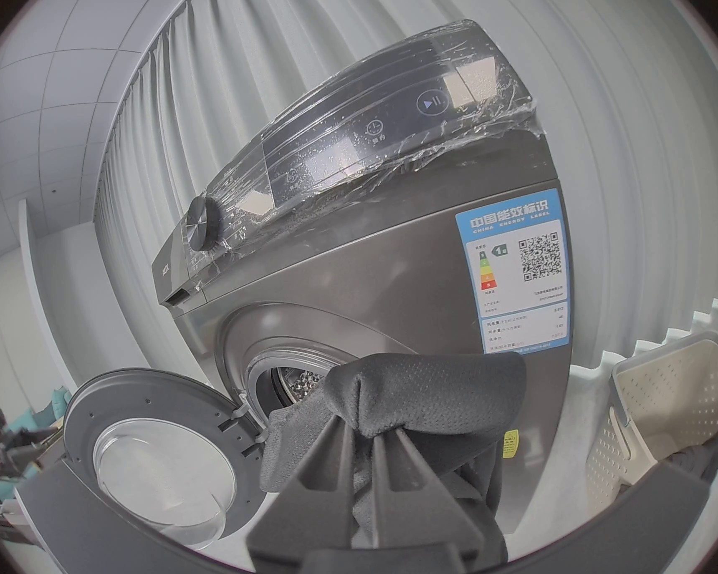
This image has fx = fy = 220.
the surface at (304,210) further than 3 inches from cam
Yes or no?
Yes
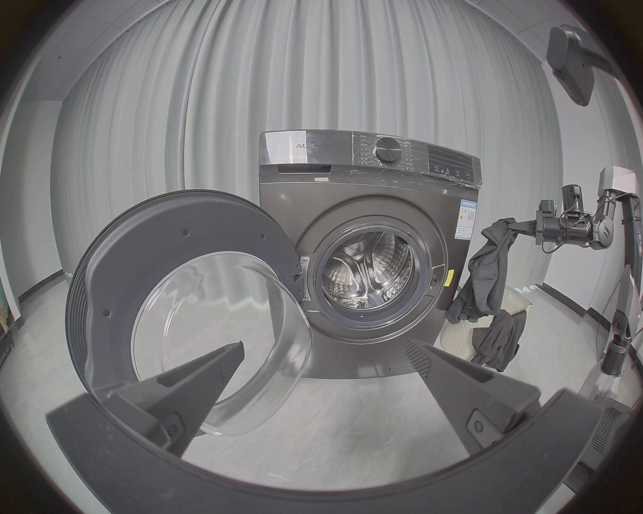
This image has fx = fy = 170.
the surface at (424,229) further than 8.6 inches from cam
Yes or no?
Yes
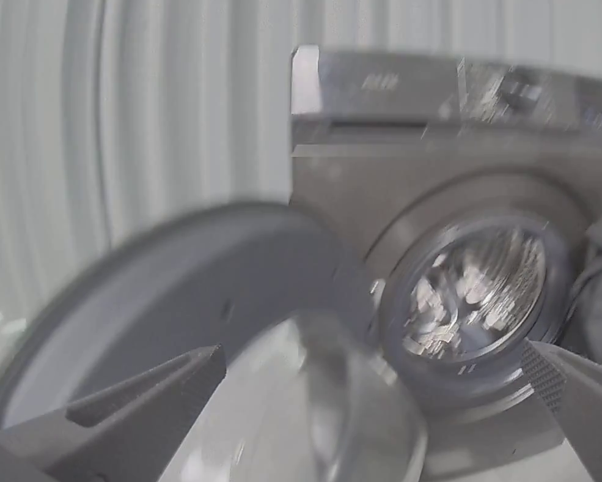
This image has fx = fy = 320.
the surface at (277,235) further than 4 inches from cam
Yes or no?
Yes
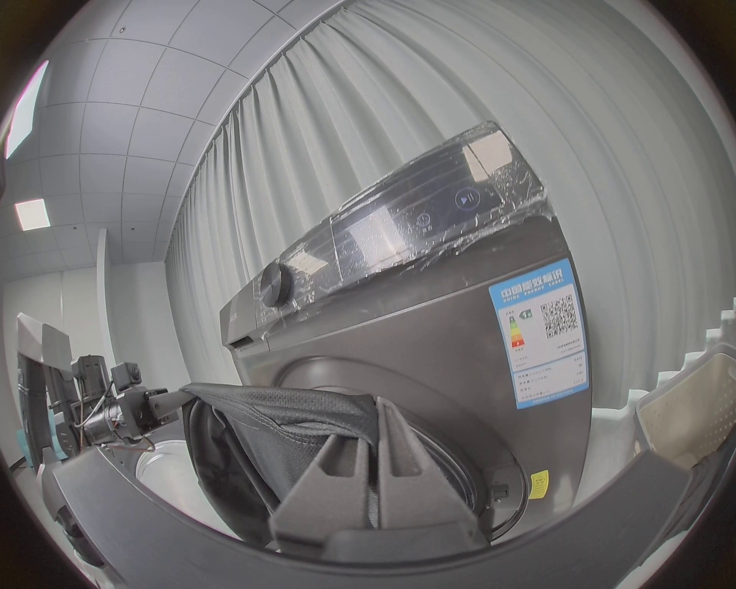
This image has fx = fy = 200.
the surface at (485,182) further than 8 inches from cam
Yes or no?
No
